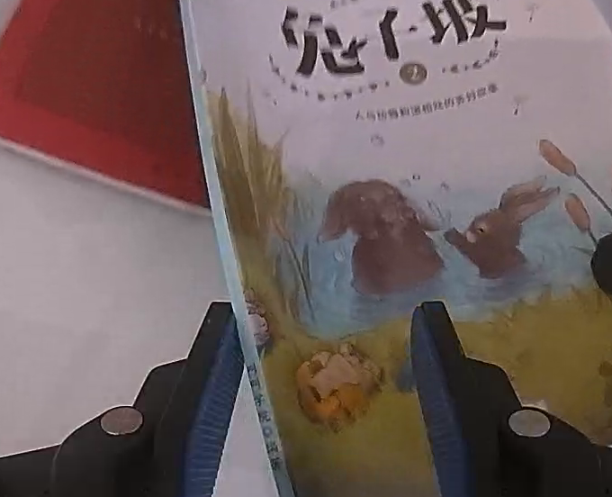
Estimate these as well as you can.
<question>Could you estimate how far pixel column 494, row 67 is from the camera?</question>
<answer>175 millimetres</answer>
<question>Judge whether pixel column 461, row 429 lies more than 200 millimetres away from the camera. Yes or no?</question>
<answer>no</answer>
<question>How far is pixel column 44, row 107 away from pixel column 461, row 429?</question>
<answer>151 millimetres</answer>
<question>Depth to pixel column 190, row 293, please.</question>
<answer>176 millimetres</answer>
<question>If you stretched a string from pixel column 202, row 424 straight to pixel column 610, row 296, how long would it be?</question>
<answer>123 millimetres</answer>
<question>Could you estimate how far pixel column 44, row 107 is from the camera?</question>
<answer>159 millimetres</answer>
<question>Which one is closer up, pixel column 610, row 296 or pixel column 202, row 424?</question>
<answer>pixel column 202, row 424</answer>
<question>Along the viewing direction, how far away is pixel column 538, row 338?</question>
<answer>150 millimetres</answer>
